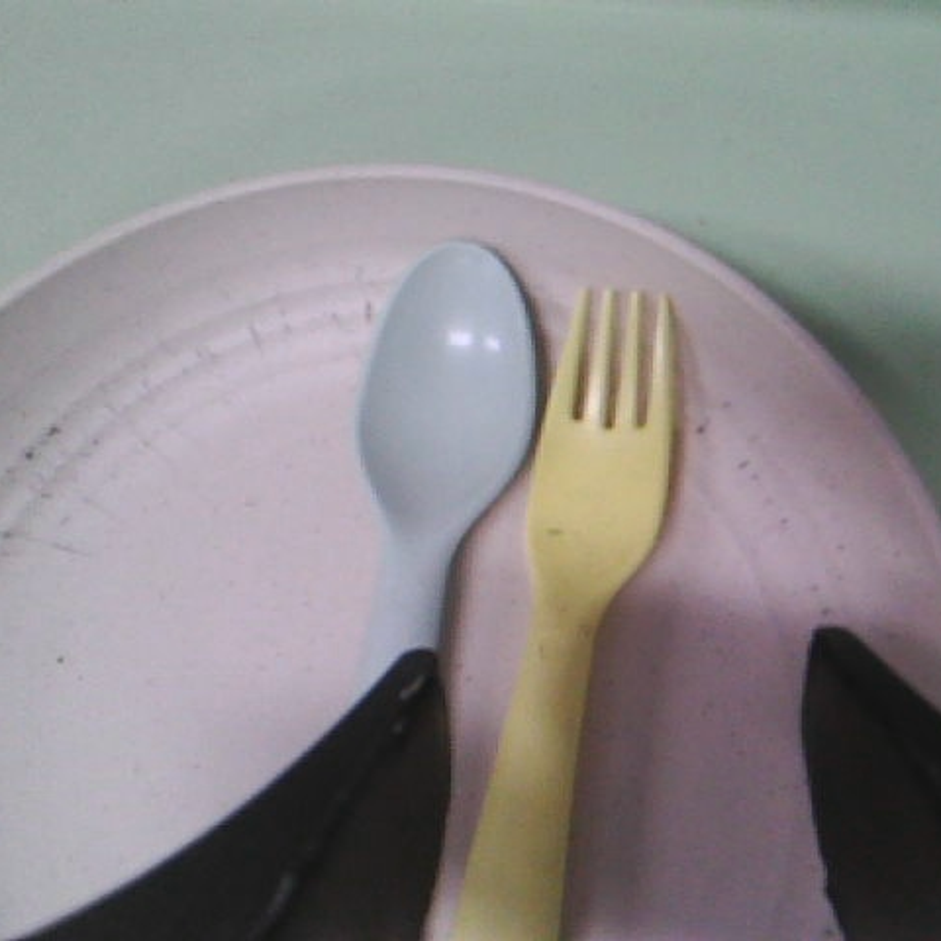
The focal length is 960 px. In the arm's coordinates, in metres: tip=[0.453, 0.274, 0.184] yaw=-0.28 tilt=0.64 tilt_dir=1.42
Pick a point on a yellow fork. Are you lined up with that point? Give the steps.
Yellow fork: pixel (606, 440)
Where the gripper would land if lowered straight down: (670, 713)
Offset right in the picture ≈ -0.010 m
Offset up in the picture ≈ 0.049 m
Picture right, in the arm's axes = (cos(yaw), sin(yaw)) = (cos(-0.28), sin(-0.28)) = (0.961, -0.276)
Picture up, in the arm's axes = (-sin(yaw), cos(yaw)) = (0.276, 0.961)
Move = offset right × picture right + offset up × picture up = -0.010 × (0.961, -0.276) + 0.049 × (0.276, 0.961) = (0.004, 0.050) m
Target = tip + move = (0.453, 0.274) + (0.004, 0.050) = (0.457, 0.324) m
Length of the move = √(0.004² + 0.050²) = 0.050 m
Lined up (within 0.02 m)? 0.050 ≥ 0.02, so no
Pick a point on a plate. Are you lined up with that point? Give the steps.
Plate: pixel (187, 524)
Where the gripper would land if lowered straight down: (670, 713)
Offset right in the picture ≈ -0.089 m
Offset up in the picture ≈ 0.036 m
Picture right, in the arm's axes = (cos(yaw), sin(yaw)) = (cos(-0.28), sin(-0.28)) = (0.961, -0.276)
Picture up, in the arm's axes = (-sin(yaw), cos(yaw)) = (0.276, 0.961)
Move = offset right × picture right + offset up × picture up = -0.089 × (0.961, -0.276) + 0.036 × (0.276, 0.961) = (-0.076, 0.059) m
Target = tip + move = (0.453, 0.274) + (-0.076, 0.059) = (0.377, 0.333) m
Length of the move = √((-0.076)² + 0.059²) = 0.096 m
Lined up (within 0.02 m)? 0.096 ≥ 0.02, so no
